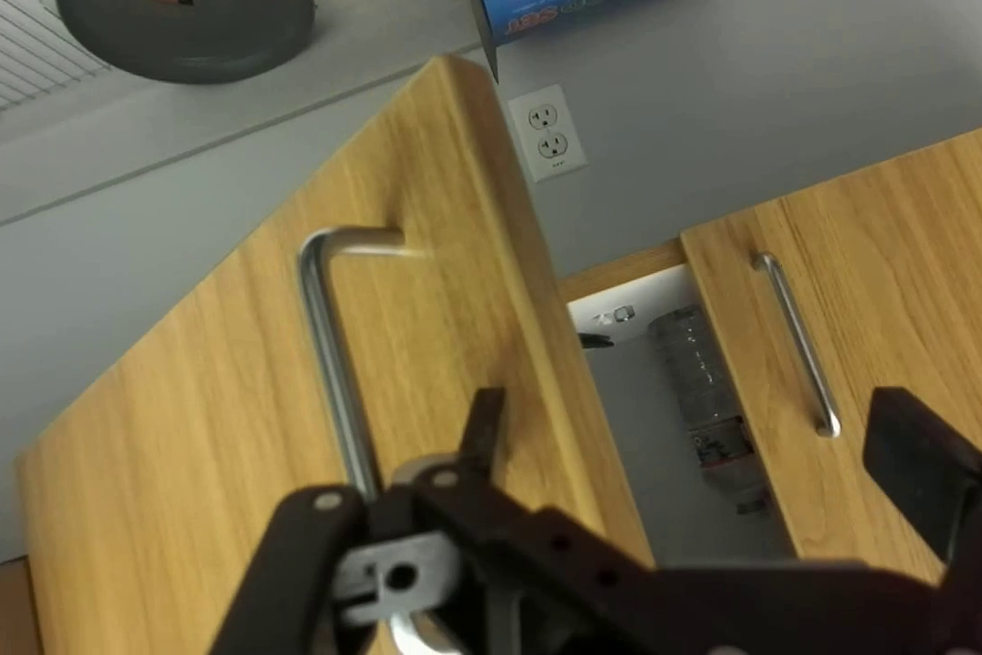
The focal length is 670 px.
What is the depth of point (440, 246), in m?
0.164
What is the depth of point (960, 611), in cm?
7.6
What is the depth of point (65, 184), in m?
0.901
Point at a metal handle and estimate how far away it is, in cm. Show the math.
Position in the image: (766, 262)
Endpoints: (762, 252), (834, 436)
Size in pixels = √((834 - 762)² + (436 - 252)²) = 198 px
True size ≈ 10.9 cm
Depth = focal length · true size / size in pixels = 670 · 10.9 / 198 = 36.9 cm
